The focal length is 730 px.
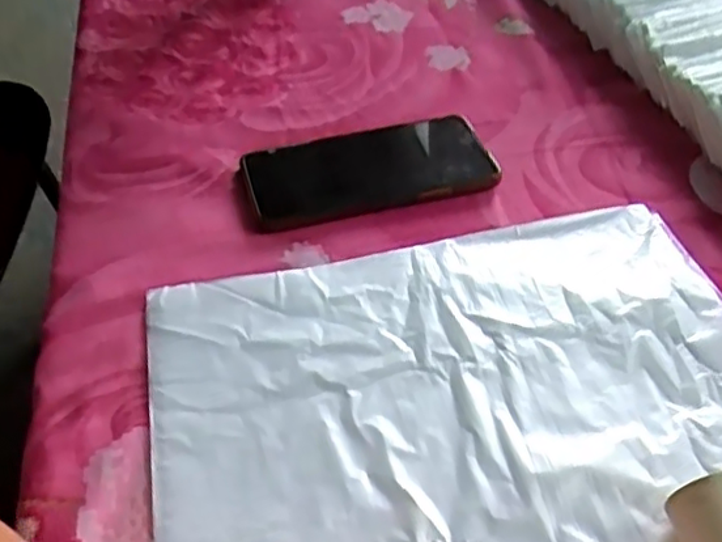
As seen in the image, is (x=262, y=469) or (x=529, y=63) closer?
(x=262, y=469)

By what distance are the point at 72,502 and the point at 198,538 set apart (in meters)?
0.065

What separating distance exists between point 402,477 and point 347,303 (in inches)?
4.33

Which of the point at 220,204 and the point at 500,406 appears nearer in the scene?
the point at 500,406

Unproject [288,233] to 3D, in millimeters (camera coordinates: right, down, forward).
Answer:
(-45, -23, 459)

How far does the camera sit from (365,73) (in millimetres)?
575

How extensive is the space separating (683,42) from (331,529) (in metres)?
0.412

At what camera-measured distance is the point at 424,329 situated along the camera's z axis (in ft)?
1.299

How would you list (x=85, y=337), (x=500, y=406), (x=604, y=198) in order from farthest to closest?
(x=604, y=198)
(x=85, y=337)
(x=500, y=406)

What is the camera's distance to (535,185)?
0.487 meters

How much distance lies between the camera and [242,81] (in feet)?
1.870

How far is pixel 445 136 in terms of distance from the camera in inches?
19.86

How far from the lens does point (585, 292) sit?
409 mm

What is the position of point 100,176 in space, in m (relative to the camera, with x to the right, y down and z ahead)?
(-0.178, -0.065, 0.502)

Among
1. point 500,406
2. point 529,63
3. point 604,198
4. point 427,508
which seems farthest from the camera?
point 529,63

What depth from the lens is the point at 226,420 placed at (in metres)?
0.364

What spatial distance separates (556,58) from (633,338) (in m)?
0.285

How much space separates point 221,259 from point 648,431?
0.820 ft

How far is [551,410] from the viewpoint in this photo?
360mm

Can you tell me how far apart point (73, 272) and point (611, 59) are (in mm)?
431

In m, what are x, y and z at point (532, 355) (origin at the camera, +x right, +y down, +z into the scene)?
(0.089, 0.044, 0.382)

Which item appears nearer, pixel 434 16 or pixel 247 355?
pixel 247 355

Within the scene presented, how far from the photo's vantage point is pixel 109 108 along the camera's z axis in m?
0.563
